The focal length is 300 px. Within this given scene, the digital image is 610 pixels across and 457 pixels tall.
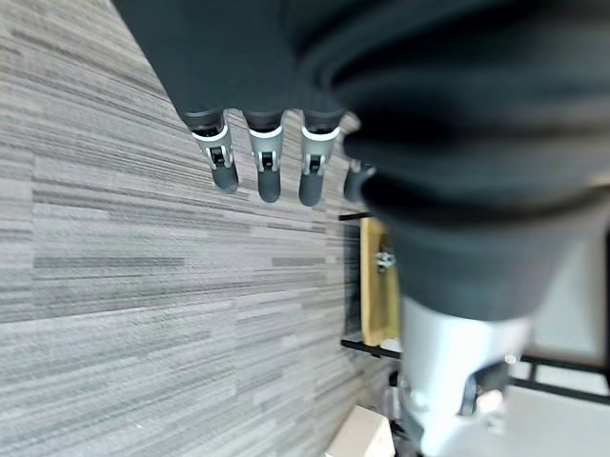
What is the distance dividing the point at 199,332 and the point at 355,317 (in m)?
0.78

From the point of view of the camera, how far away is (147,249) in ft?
2.13

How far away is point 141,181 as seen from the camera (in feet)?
2.09

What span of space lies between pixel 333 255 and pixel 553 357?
0.82 m

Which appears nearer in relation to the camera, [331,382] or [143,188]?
[143,188]

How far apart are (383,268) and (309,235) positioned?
40.6cm

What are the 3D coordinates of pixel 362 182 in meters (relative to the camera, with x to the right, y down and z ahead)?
(0.015, -0.019, 0.086)

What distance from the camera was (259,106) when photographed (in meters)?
0.09

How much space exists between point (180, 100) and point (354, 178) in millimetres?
66

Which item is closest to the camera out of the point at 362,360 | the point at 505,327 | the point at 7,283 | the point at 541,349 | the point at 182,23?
the point at 182,23

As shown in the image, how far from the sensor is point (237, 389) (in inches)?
33.14

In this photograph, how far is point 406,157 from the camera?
60 millimetres

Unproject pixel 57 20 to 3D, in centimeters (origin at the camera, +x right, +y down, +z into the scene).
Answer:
(-45.7, -40.9, 51.6)

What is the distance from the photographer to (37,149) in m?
0.50

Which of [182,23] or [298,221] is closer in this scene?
[182,23]

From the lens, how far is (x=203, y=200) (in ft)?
2.48

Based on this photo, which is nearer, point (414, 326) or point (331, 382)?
point (414, 326)

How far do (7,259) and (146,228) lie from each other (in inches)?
8.89

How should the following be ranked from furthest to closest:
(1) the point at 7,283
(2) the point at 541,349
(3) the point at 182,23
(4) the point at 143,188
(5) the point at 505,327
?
(2) the point at 541,349, (4) the point at 143,188, (1) the point at 7,283, (5) the point at 505,327, (3) the point at 182,23

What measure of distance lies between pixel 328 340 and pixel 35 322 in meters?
0.90

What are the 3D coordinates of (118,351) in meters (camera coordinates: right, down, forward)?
(-0.397, 0.213, 0.608)

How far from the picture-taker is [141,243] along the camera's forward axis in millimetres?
641

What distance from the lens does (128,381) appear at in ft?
2.04
